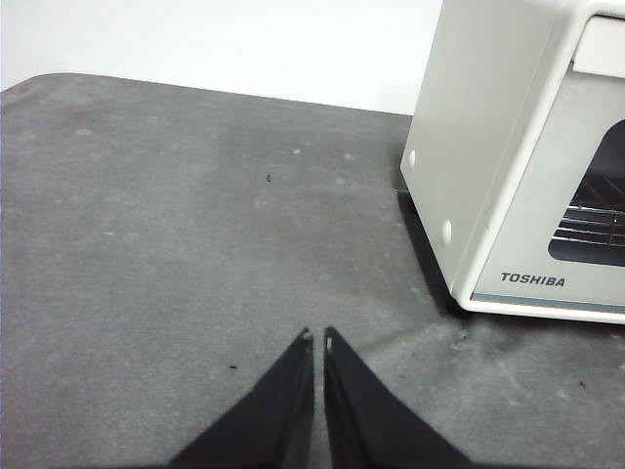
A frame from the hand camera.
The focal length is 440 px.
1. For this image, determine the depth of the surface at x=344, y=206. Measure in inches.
17.3 in.
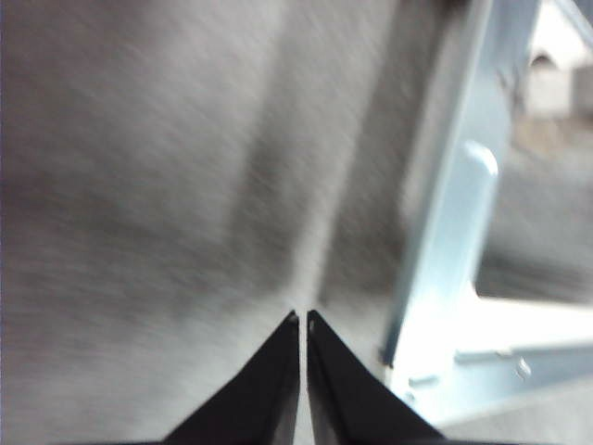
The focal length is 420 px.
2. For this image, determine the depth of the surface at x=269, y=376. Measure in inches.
3.3 in.
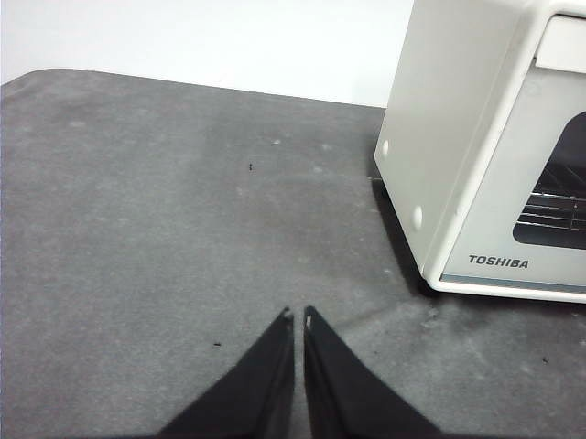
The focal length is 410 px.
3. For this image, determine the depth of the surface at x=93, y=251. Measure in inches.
12.4 in.
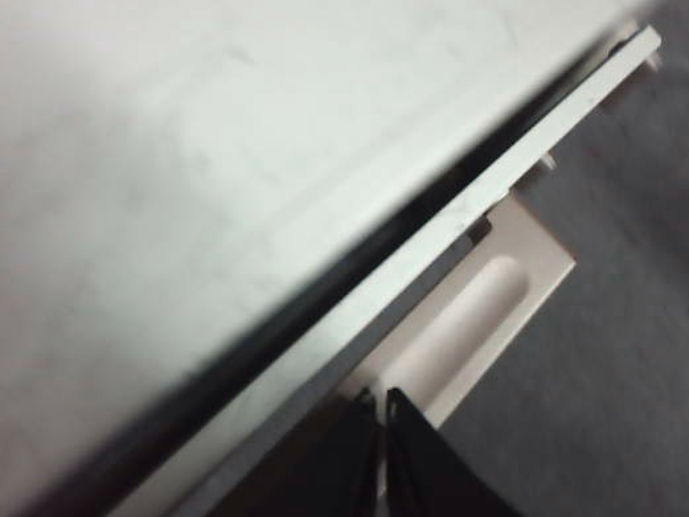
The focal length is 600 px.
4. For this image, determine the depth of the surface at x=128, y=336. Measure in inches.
4.2 in.
